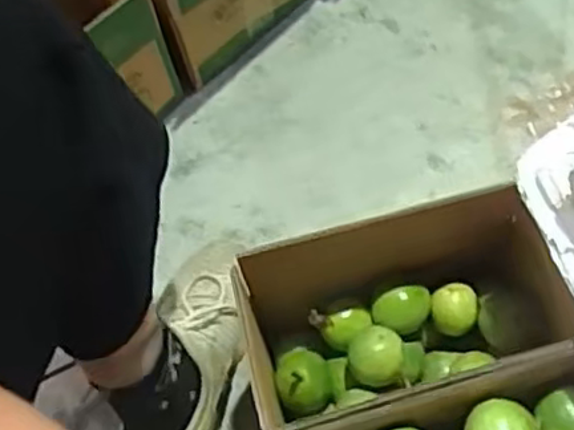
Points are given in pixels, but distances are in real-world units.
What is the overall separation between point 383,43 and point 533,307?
392 mm

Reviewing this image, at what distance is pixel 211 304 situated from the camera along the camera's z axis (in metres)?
0.714

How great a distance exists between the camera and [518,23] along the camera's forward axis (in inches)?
35.71

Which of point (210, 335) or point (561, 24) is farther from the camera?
point (561, 24)

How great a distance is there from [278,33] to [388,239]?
0.403m

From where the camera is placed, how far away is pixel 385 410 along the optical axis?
1.728ft

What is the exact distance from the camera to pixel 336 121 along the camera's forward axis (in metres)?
0.856

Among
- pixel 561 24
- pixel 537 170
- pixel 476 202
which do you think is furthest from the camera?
pixel 561 24

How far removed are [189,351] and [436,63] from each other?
1.426ft

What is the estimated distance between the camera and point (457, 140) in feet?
2.670

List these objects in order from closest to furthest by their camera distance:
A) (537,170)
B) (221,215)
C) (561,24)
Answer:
(537,170) < (221,215) < (561,24)

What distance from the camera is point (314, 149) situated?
2.763 feet

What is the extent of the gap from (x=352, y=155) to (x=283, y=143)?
0.077 m

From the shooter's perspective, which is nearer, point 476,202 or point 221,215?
point 476,202

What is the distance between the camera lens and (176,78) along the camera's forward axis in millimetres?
871

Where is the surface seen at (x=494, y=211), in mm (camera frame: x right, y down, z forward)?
(166, -3, 619)

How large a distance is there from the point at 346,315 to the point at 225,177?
9.52 inches

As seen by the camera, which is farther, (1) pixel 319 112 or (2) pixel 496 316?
(1) pixel 319 112

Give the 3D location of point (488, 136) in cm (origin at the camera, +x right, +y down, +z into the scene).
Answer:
(21.3, -8.4, 81.3)

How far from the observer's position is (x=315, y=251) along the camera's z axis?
1.936 ft

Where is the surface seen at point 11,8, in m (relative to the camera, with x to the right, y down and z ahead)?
(-0.145, -0.109, 0.411)

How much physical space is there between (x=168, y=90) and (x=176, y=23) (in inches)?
3.96

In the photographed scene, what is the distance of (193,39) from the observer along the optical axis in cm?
82.8
